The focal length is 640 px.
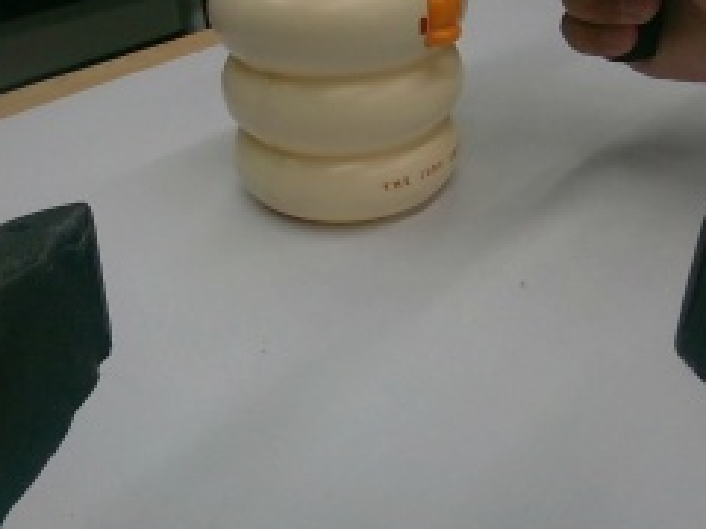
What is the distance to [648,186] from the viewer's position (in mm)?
294

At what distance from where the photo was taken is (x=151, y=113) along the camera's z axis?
0.388 m

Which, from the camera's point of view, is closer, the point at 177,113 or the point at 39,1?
the point at 177,113

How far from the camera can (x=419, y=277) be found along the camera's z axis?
0.817 ft

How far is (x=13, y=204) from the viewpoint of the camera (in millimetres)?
309

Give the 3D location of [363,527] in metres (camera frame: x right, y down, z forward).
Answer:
(0.003, 0.069, 0.167)

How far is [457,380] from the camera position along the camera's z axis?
0.676ft

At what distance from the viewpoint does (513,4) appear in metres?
0.529

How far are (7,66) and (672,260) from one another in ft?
5.652

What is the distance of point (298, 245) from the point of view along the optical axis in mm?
269

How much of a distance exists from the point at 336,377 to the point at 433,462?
0.044 m

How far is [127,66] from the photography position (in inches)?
19.81

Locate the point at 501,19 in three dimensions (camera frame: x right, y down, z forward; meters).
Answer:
(0.117, -0.194, 0.503)

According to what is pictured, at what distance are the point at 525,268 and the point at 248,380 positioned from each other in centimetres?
11.5

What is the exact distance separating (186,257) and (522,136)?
0.188 m

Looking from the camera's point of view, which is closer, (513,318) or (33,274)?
(33,274)

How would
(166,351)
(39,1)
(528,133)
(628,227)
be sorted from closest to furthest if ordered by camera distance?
(166,351), (628,227), (528,133), (39,1)

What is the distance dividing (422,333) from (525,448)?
0.055 m

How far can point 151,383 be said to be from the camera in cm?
21.0

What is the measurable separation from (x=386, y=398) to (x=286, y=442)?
0.112ft

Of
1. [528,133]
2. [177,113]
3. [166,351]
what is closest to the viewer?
[166,351]

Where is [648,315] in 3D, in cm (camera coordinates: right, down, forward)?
(10.4, 1.8, 22.5)

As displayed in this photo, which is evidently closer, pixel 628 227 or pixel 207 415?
pixel 207 415
